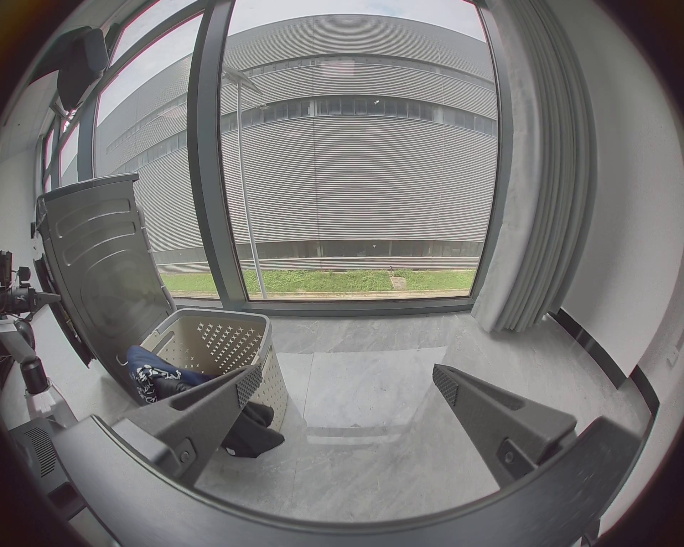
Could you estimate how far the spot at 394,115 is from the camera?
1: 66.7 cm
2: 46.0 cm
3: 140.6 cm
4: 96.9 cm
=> 1
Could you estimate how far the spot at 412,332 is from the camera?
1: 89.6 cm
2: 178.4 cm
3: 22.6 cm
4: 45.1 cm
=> 1
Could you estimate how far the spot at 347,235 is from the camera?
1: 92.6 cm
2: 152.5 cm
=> 1
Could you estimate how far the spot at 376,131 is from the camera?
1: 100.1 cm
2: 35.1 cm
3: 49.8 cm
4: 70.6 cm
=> 4
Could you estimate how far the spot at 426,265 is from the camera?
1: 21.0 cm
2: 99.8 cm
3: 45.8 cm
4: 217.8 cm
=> 2
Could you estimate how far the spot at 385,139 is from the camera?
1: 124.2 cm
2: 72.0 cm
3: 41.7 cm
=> 2
